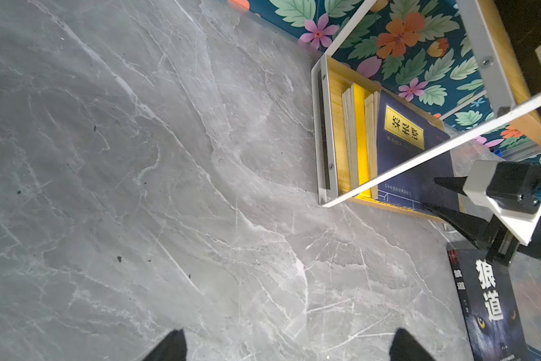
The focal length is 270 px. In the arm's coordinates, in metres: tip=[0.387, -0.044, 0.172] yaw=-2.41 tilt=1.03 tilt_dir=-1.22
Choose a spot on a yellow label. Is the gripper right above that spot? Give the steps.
Yellow label: pixel (400, 126)
Spot straight below the gripper: (184, 341)
Offset right in the picture: about 0.220 m
Offset up in the picture: about 0.233 m
Picture right, in the arm's axes = (cos(yaw), sin(yaw)) = (cos(-2.41), sin(-2.41)) = (-0.744, -0.668)
Picture up, in the arm's axes = (-sin(yaw), cos(yaw)) = (0.668, -0.744)
Move = offset right * picture right + offset up * picture up = 0.220 * (-0.744, -0.668) + 0.233 * (0.668, -0.744) = (-0.008, -0.320) m
Target = tip + move = (0.387, -0.044) + (-0.008, -0.320) = (0.379, -0.364) m
Length of the move = sqrt((-0.008)^2 + (-0.320)^2) = 0.320 m
Lined up (within 0.02 m)? 0.320 >= 0.02, so no
